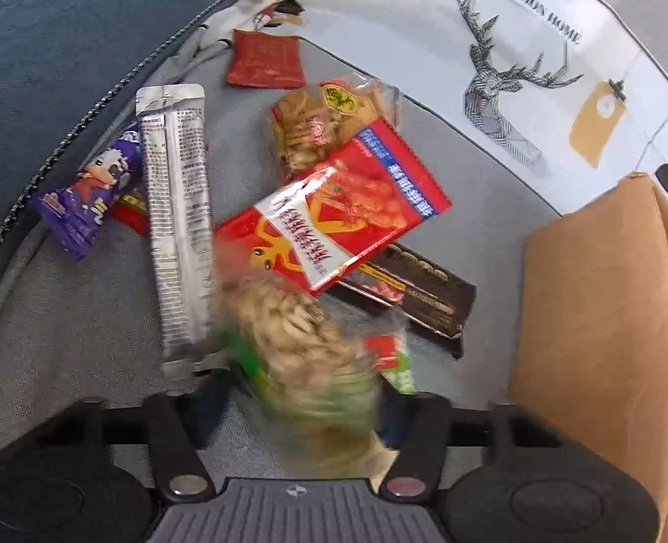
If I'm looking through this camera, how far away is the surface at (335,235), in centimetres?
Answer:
Estimated at 19 cm.
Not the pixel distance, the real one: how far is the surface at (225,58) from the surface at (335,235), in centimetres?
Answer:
About 18 cm.
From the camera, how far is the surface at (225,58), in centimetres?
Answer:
Maybe 25 cm.
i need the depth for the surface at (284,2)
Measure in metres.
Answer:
Somewhere near 0.31 m.
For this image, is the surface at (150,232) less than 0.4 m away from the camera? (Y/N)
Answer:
Y.
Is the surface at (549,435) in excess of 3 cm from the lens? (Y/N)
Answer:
Y.
